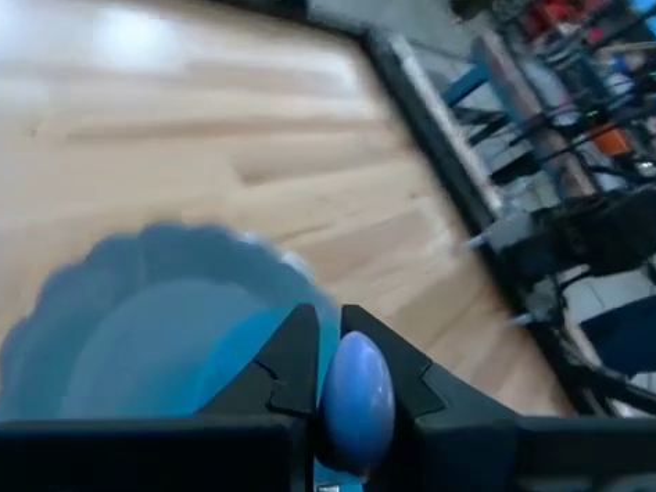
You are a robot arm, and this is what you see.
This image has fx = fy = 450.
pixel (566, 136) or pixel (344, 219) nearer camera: pixel (344, 219)
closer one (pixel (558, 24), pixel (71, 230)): pixel (71, 230)
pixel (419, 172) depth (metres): 0.56
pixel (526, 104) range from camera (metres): 1.51
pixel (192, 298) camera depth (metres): 0.25
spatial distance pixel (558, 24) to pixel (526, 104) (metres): 3.58
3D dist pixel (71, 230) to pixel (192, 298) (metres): 0.07
